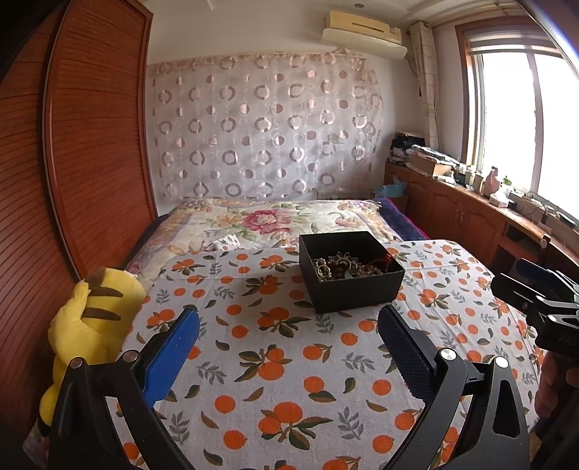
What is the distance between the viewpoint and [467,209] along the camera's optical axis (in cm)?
116.1

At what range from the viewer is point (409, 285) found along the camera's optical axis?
33.9 centimetres

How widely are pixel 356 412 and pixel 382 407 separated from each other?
0.029m

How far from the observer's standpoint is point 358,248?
0.392 meters

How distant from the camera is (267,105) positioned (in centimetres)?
176.9

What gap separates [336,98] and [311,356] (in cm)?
223.4

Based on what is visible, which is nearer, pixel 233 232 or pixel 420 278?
pixel 420 278

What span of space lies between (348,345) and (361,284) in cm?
8.1

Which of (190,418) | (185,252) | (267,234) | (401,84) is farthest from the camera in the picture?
(401,84)

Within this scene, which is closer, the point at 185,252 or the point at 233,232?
the point at 185,252

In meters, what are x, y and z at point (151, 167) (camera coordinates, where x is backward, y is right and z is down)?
(-1.862, -1.414, -0.805)

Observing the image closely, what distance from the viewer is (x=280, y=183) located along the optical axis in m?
2.167

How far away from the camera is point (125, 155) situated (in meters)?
0.827

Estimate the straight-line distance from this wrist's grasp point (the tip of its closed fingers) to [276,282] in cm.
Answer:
22.7

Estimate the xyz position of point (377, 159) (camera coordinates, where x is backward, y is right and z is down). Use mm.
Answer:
(-2124, 951, -931)

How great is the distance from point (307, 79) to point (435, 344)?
223.1 centimetres

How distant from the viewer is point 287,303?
311 mm

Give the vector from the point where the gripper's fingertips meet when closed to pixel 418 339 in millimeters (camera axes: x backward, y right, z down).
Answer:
(57, 52, 3)

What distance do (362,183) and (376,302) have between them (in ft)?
7.042

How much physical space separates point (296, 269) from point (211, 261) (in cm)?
16.1

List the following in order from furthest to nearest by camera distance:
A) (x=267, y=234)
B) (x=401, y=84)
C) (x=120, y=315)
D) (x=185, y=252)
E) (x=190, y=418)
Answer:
(x=401, y=84)
(x=267, y=234)
(x=185, y=252)
(x=120, y=315)
(x=190, y=418)

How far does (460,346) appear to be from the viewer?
0.214 m

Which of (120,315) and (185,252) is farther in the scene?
(185,252)

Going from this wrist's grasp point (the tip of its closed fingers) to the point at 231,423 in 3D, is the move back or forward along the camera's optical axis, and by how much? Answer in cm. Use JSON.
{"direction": "forward", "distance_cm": 2.7}

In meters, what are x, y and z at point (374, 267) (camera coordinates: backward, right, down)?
(-0.342, 0.139, 0.035)

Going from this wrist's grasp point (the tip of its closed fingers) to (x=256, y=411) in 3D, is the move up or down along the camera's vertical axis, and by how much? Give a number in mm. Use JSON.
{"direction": "down", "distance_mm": 127}

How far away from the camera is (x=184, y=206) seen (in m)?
1.333
